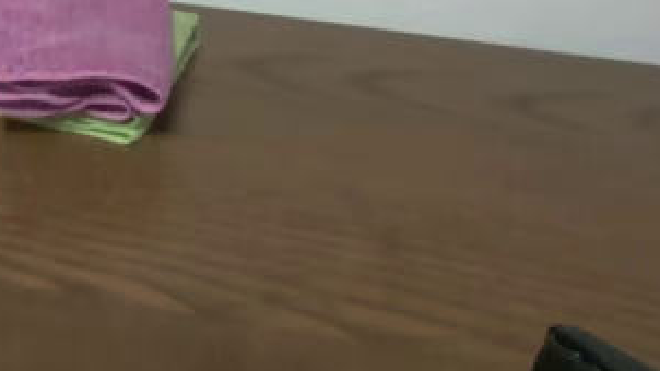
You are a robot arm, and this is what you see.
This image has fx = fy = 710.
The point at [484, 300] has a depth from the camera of 372 mm.
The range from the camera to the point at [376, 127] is 488 mm.
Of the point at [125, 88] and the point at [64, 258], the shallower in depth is the point at [64, 258].
